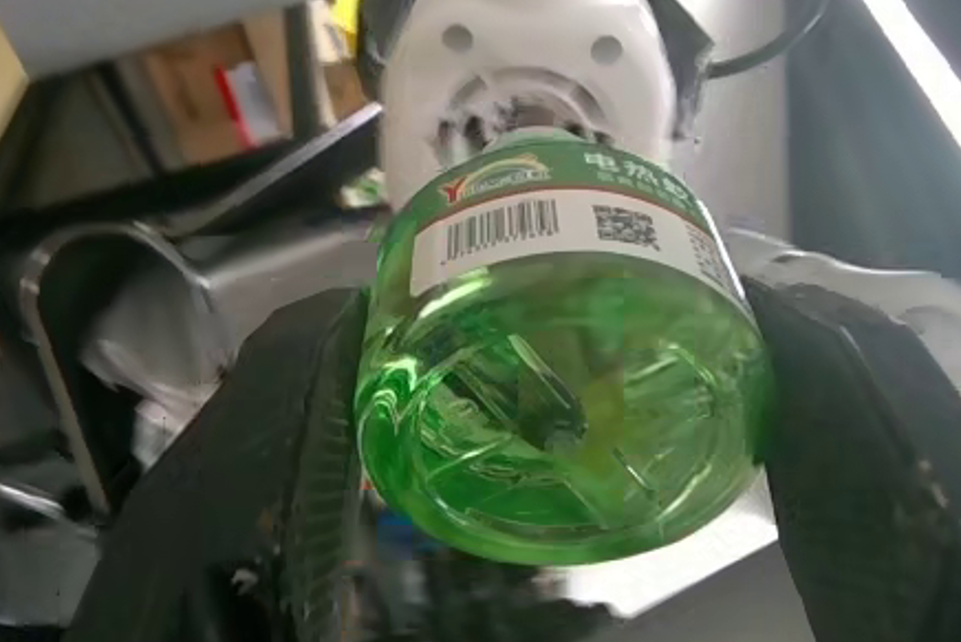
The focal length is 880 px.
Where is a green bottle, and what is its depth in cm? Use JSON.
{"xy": [563, 396], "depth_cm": 8.5}
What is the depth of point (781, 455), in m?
0.086
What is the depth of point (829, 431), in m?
0.075
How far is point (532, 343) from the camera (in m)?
0.082
